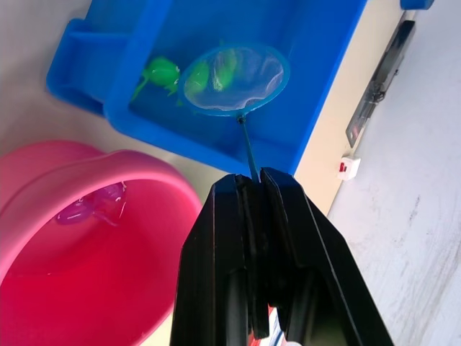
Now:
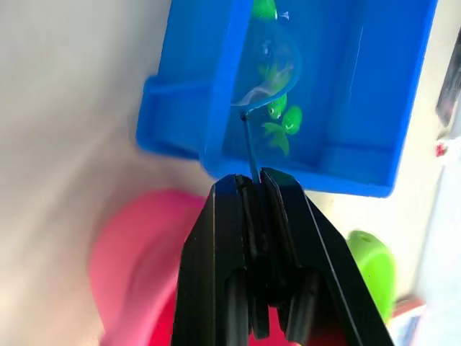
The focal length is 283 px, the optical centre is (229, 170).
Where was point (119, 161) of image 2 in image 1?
[23, 98]
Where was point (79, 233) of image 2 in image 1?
out of view
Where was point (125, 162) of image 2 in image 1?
[30, 100]
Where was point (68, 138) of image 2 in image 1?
out of view
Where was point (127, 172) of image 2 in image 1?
[31, 111]
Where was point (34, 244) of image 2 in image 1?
out of view
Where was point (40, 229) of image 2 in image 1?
out of view
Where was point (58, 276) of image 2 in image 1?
out of view
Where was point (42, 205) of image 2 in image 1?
out of view
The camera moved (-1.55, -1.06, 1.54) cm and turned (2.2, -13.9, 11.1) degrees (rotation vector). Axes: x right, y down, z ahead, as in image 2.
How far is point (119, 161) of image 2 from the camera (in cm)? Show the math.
In image 1: (23, 98)
Lens distortion: small
Corrected for the turn = (23, 98) rotated by (-2.2, 13.9, -11.1) degrees = (107, 147)
Disparity in y = 147 − 161 = -14 px
Pixels from centre = 147 − 170 = -23 px
Depth = (focal length × move down − pixels from centre × move ahead) / disparity = (283 × (-1.06) − (-23) × 1.54) / (-14) = (-299.98 − (-35.42)) / (-14) = -264.56 / (-14) = 18.9 cm
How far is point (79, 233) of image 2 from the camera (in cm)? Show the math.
In image 1: out of view, so can't triangulate
Estimated depth ≈ 17.2 cm
